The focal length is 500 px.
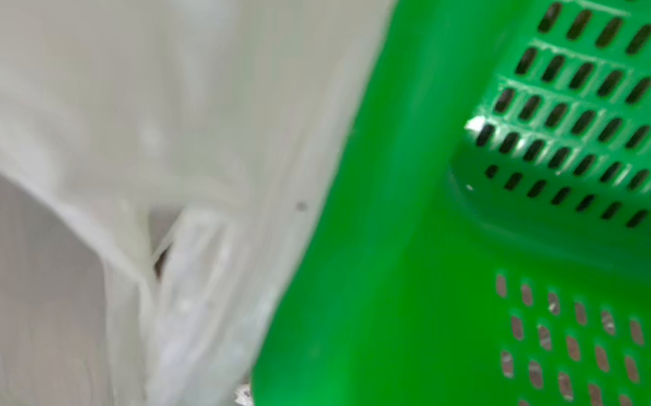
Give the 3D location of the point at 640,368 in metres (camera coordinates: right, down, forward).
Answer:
(0.081, 0.041, 0.175)

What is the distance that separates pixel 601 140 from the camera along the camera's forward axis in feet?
0.552

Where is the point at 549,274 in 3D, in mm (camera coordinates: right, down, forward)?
(64, 19, 183)

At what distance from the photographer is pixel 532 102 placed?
0.166 metres

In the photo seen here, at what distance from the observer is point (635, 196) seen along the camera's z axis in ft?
0.580

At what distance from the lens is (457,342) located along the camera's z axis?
0.526 feet

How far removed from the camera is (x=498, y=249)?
0.182m

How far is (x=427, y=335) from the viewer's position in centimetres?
15.7

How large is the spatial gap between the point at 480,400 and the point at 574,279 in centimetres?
5.3

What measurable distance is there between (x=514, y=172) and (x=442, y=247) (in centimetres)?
3.1

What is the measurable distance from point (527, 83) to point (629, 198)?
1.78 inches

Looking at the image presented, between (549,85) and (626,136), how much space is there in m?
0.025

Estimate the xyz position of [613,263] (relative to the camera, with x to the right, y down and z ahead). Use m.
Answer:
(0.082, 0.016, 0.188)

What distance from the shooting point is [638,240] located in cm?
18.5

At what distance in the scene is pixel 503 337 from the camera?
0.167 metres

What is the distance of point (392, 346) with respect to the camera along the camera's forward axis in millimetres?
147

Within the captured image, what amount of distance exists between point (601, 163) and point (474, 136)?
0.107 feet
